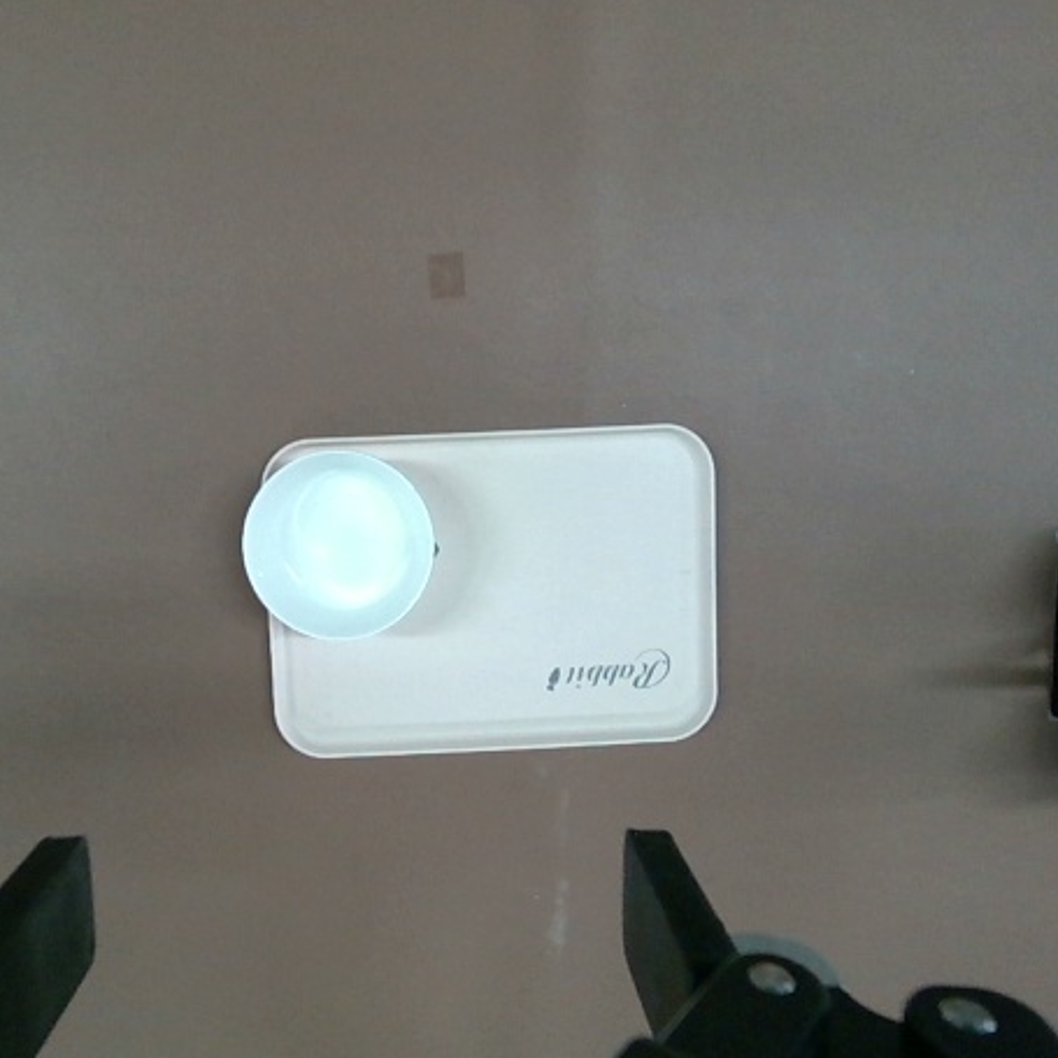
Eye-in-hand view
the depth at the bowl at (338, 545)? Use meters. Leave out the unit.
0.598

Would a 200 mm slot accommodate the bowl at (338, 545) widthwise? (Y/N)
Y

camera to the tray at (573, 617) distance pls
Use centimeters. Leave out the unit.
62.0

